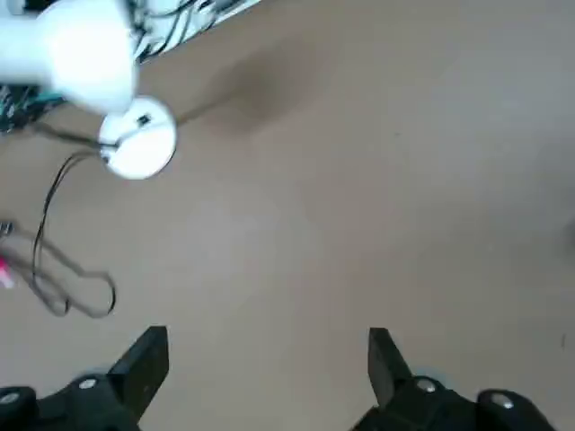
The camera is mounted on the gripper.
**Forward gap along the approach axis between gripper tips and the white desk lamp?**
approximately 0.160 m

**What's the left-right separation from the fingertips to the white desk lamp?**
left: 0.179 m

